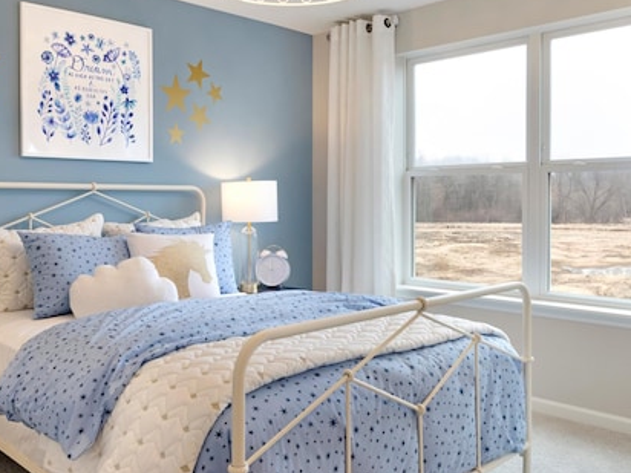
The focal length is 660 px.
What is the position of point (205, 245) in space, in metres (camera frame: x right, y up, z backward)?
(-0.54, -0.04, -3.24)

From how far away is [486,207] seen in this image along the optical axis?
4.11 m

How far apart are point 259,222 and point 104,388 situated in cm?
252

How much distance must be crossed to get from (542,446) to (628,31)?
7.02ft

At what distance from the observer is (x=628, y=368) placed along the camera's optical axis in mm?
3485

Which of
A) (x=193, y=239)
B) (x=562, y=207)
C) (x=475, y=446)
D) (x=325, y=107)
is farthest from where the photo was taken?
(x=325, y=107)

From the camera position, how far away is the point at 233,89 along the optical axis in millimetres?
4171

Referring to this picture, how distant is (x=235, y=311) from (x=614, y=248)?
2209 mm

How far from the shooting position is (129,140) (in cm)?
357

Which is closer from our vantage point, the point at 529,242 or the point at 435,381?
the point at 435,381

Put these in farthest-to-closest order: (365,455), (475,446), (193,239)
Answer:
(193,239) → (475,446) → (365,455)

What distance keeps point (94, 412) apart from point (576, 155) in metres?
2.95

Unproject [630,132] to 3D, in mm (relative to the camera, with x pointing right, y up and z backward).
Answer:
(1618, 544, -3585)

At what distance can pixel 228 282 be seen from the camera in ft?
11.1

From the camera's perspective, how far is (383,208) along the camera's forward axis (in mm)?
4210

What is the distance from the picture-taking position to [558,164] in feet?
12.4

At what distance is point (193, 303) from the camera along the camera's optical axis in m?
2.61

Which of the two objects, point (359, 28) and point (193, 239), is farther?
point (359, 28)

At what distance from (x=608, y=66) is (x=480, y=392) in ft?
7.16

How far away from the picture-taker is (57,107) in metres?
3.25

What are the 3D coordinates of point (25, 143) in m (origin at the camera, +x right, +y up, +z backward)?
(-1.43, 0.46, -3.14)

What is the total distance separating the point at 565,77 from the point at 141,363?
2.95 m
